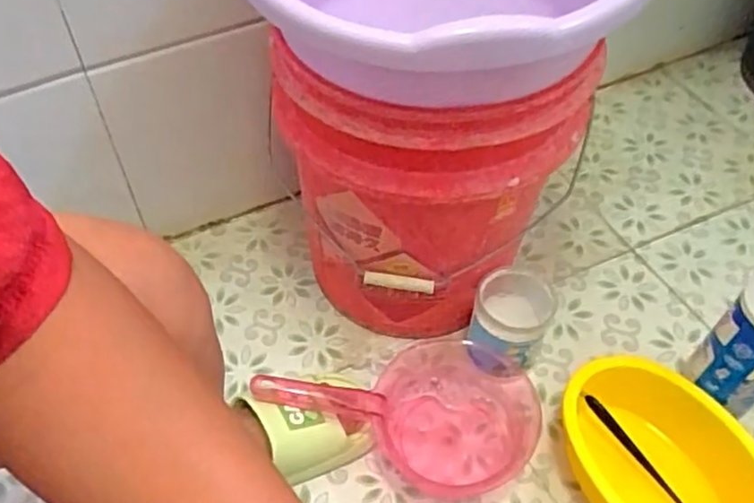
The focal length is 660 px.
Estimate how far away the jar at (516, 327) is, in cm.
76.5
